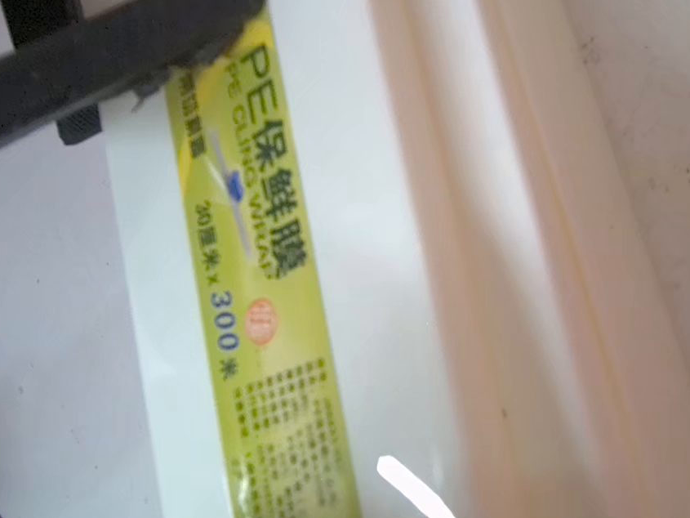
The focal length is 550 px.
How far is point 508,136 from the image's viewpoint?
89 mm

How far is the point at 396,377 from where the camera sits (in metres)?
0.090

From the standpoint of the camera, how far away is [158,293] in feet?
0.417

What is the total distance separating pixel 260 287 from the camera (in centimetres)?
10.8

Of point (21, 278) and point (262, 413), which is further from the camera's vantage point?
point (21, 278)

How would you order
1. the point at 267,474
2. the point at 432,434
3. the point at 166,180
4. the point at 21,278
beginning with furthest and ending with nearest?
1. the point at 21,278
2. the point at 166,180
3. the point at 267,474
4. the point at 432,434

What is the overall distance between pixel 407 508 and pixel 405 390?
0.017m

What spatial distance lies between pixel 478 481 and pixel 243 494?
4.8 centimetres

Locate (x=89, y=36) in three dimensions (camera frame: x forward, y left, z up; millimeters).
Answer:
(104, 40, 34)

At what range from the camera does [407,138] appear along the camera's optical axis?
91 millimetres

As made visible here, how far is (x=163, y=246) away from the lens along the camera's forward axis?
126mm

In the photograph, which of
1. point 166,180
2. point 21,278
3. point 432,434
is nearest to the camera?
point 432,434

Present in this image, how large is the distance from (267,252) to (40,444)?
1.012ft

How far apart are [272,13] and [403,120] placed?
34 mm

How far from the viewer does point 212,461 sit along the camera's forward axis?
115mm

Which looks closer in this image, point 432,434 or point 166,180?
point 432,434

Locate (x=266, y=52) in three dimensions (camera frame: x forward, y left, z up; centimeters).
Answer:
(10.9, 1.3, 3.5)

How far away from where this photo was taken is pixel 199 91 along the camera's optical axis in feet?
0.393

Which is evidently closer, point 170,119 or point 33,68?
point 33,68

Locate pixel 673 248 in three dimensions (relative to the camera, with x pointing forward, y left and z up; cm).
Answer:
(13.7, -9.1, 0.3)

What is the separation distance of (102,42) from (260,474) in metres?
0.074

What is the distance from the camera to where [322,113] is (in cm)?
10.0

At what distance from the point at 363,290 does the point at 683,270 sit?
0.098 m
